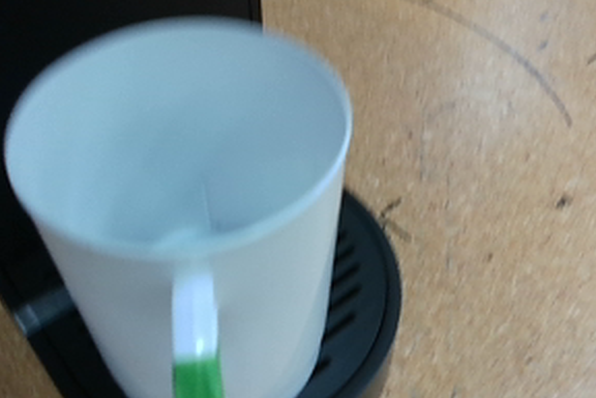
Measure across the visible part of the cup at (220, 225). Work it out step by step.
Physical span ≈ 6.8 cm
Endpoints: (19, 199), (333, 241)
Apparent span = √((333 − 19)² + (241 − 199)²) = 317 px
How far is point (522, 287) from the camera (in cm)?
24.4
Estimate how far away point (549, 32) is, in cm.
35.9
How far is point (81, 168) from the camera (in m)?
0.165
